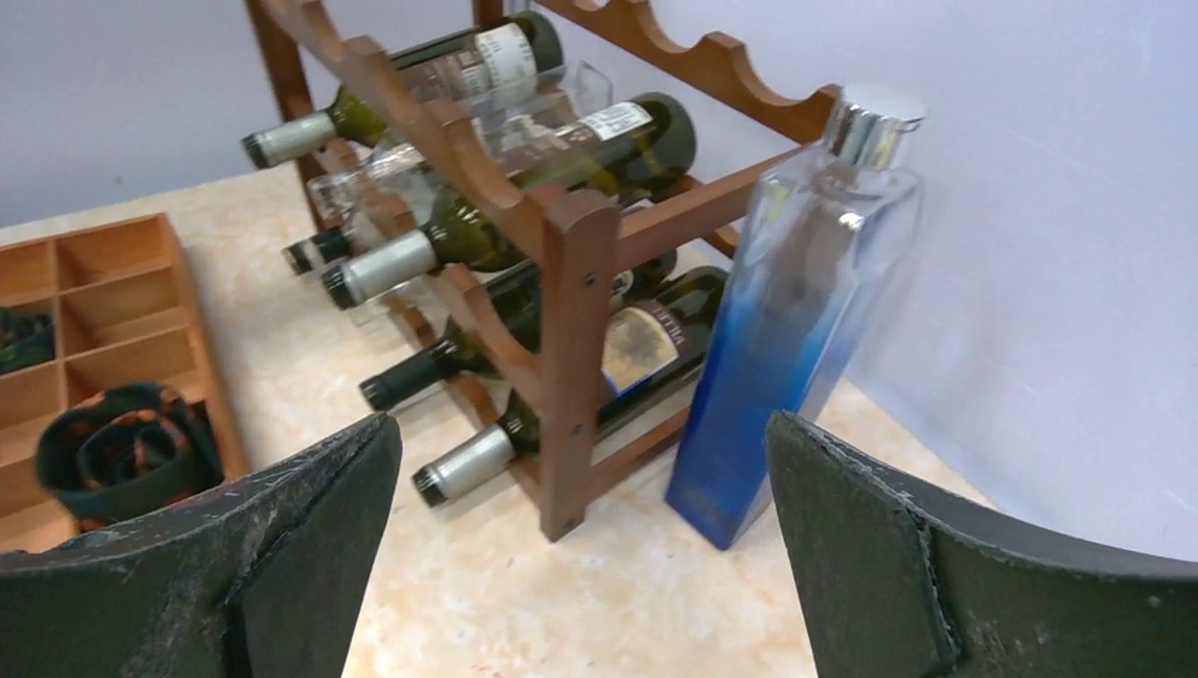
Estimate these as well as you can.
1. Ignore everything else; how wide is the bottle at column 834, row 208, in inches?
About 2.8 inches
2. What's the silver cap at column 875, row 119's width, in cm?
About 3.0 centimetres
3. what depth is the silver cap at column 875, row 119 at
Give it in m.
About 0.227 metres
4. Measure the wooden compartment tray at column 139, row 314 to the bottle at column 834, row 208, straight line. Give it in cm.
About 58.0 centimetres
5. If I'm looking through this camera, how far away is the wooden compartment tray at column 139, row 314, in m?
About 0.534 metres
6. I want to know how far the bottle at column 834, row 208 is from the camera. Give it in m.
About 0.245 metres
